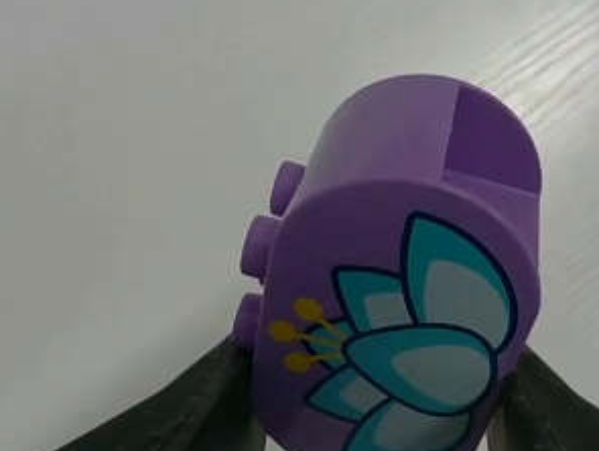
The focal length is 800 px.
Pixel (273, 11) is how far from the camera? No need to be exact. 35 cm
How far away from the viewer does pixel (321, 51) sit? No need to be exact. 35 cm
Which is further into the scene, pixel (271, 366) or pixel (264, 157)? pixel (264, 157)
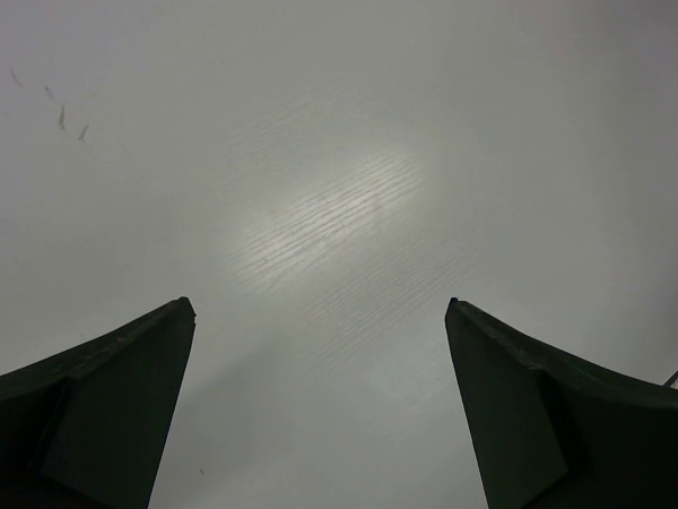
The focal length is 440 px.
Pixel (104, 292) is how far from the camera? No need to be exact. 31 cm
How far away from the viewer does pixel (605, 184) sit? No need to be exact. 46 cm
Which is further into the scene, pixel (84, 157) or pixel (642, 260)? pixel (642, 260)
